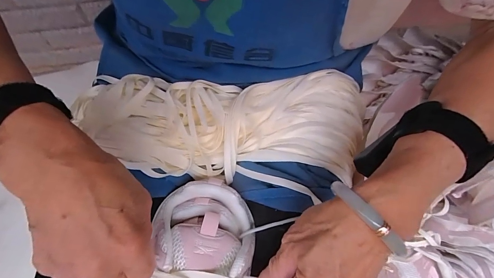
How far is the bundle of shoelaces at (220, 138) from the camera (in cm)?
32.5
